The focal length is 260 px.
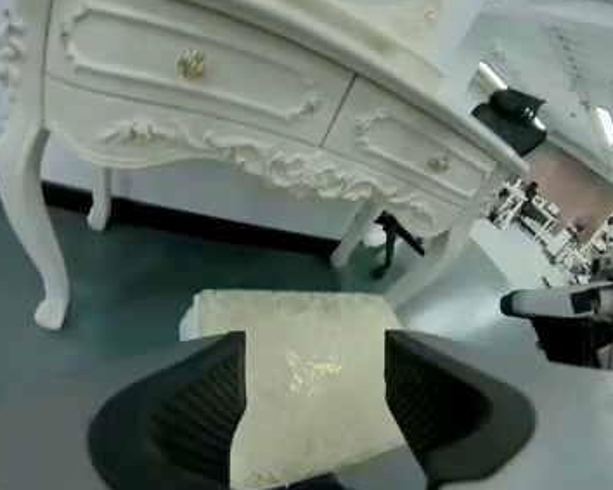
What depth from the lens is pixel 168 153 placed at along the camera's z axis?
1.029 feet

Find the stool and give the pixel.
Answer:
[281,319]

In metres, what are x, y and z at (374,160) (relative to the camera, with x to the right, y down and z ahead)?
(0.114, -0.140, 0.408)

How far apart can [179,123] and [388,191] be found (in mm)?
353

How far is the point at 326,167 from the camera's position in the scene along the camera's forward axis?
15.56 inches

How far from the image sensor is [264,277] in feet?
3.25

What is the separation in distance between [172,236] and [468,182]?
965 mm

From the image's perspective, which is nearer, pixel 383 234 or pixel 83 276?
pixel 83 276

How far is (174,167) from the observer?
0.77m

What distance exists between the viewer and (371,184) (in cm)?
43.5

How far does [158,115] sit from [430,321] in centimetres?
152.0

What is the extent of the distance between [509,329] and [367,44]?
2.07m

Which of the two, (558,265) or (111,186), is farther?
(558,265)

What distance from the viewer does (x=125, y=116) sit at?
0.26m

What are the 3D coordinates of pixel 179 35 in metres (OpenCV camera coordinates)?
(-0.142, -0.222, 0.214)

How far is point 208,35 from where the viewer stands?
225mm

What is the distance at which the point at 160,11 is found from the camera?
7.42 inches

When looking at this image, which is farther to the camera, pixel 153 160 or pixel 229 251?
pixel 229 251
